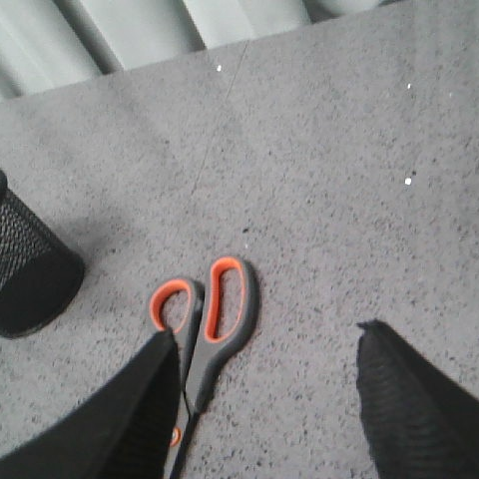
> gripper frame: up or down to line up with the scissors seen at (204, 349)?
down
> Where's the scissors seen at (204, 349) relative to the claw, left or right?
left
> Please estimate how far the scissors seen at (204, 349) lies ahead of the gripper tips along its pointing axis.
around 15.1 cm
